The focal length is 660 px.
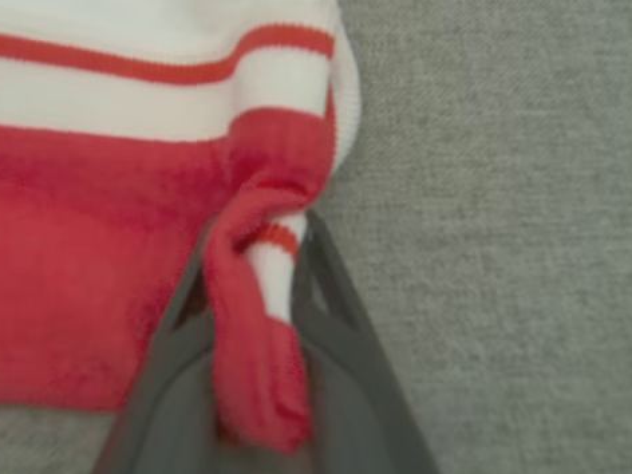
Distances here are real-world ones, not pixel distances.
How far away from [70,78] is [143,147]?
17 millimetres

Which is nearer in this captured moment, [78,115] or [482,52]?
[78,115]

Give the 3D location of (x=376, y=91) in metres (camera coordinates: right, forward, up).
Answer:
(0.010, 0.114, 0.025)

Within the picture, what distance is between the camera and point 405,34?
0.122 meters

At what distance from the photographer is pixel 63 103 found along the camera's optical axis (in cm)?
9.5

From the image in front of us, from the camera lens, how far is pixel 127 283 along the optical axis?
8.8 centimetres

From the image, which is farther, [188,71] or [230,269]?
[188,71]

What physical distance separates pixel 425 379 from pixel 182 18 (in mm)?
65

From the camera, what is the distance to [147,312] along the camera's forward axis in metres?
0.086

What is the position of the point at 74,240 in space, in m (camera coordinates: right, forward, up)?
(-0.034, 0.089, -0.001)

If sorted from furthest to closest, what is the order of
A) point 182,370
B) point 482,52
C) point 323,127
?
point 482,52
point 323,127
point 182,370

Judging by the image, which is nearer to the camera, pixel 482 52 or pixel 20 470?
pixel 20 470

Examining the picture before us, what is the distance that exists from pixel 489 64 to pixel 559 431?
0.063 metres

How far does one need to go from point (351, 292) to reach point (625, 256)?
0.172 ft

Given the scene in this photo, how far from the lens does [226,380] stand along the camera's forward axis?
0.237ft

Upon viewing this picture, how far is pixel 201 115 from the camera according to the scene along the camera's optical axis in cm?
9.7

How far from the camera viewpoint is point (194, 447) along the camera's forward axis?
6.6cm

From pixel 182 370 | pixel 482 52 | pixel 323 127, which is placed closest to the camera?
pixel 182 370

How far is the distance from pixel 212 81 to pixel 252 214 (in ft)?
0.087

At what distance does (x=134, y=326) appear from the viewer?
85mm

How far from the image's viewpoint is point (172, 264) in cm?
8.9

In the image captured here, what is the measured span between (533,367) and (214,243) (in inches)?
1.95

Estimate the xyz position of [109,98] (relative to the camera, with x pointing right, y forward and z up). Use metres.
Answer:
(-0.031, 0.096, 0.021)
